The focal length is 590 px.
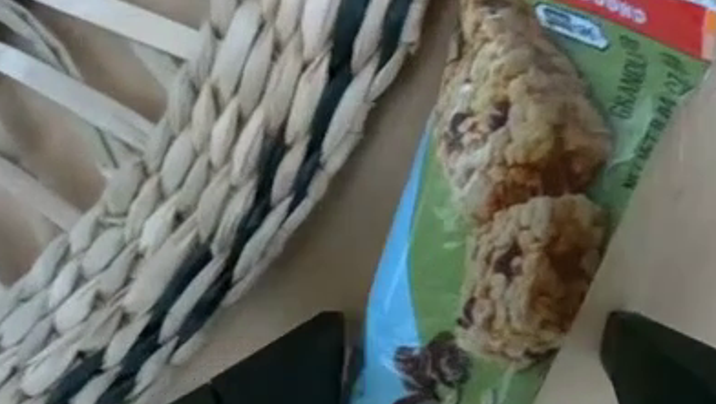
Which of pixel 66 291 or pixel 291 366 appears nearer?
pixel 291 366

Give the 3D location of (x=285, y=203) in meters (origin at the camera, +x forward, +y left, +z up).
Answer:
(0.101, 0.012, 0.000)

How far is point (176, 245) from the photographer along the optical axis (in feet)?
0.344

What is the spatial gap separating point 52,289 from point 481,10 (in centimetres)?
8.9

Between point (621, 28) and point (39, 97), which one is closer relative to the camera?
point (621, 28)

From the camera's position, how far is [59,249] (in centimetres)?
10.9

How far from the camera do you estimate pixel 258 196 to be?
0.102m

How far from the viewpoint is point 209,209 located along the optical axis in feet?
0.337

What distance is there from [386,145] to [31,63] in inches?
2.41

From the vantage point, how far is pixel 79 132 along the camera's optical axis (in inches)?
4.22

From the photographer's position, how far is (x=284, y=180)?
10.0cm

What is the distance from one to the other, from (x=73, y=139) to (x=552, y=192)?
81 millimetres

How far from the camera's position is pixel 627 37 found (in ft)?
0.283

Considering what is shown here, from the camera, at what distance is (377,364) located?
3.73 inches

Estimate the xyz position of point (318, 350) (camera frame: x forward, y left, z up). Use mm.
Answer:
(89, 6, -22)

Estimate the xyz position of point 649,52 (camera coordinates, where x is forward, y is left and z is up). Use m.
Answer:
(0.086, -0.043, 0.022)

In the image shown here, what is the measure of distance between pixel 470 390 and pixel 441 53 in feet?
0.183

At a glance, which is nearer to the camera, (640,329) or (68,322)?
(640,329)

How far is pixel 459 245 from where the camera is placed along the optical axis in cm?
8.8

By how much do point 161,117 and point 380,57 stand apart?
0.039 m
